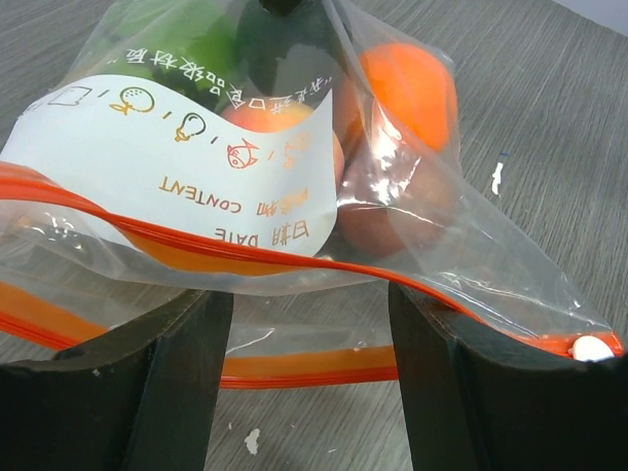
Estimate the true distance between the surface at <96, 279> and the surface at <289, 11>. 16.2 centimetres
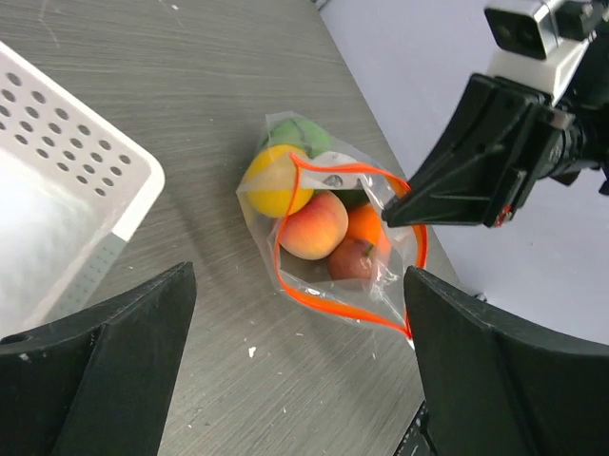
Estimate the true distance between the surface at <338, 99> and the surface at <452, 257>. 41.5 centimetres
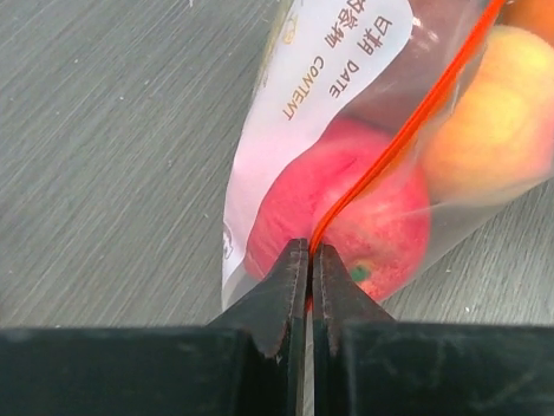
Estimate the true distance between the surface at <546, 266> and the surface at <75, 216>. 28.6 centimetres
